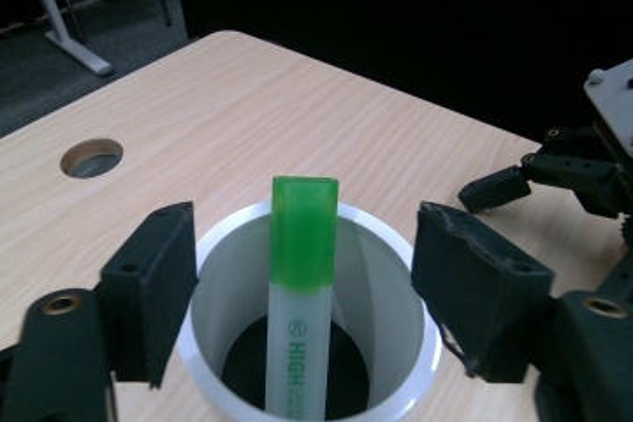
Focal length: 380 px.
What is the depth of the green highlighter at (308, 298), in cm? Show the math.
Physical size ≈ 2.3 cm
Edges: (269, 297), (331, 300)
Apparent size = √((331 - 269)² + (300 - 297)²) = 62 px
Distance = focal length · physical size / apparent size = 380 · 2.3 / 62 = 14.1 cm
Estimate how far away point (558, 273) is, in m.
0.24
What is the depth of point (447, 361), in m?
0.20
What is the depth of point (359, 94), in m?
0.38
